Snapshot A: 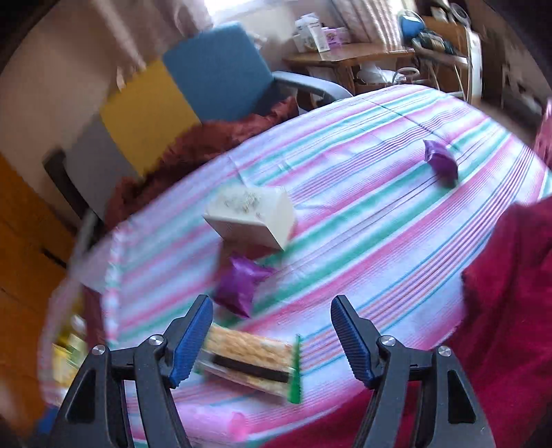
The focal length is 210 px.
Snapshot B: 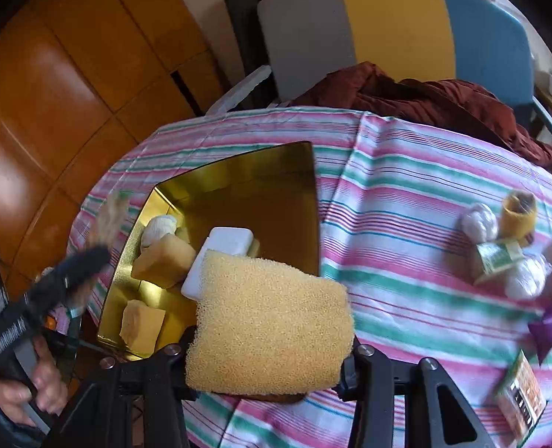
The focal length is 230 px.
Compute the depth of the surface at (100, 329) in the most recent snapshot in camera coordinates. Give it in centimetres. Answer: 20.9 cm
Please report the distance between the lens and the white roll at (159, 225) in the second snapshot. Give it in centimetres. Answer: 30.0 cm
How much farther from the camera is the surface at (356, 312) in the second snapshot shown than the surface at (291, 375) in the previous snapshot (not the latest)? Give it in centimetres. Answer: 4.0 cm
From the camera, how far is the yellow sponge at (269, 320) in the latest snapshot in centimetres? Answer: 7.5 cm
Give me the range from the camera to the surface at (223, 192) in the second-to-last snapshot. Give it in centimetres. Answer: 26.2 cm
